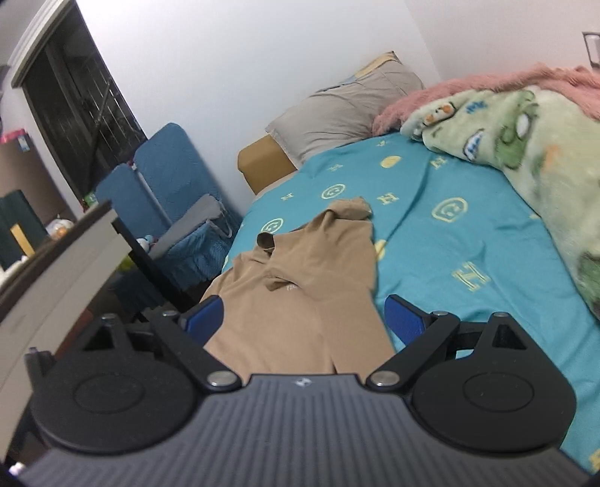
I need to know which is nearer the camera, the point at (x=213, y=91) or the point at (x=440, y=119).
point at (x=440, y=119)
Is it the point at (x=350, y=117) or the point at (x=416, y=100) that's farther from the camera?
point at (x=350, y=117)
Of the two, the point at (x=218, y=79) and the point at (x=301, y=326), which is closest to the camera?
point at (x=301, y=326)
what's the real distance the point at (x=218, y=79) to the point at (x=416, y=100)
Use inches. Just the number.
37
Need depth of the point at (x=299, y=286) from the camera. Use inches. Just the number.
18
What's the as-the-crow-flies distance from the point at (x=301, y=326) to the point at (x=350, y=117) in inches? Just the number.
36
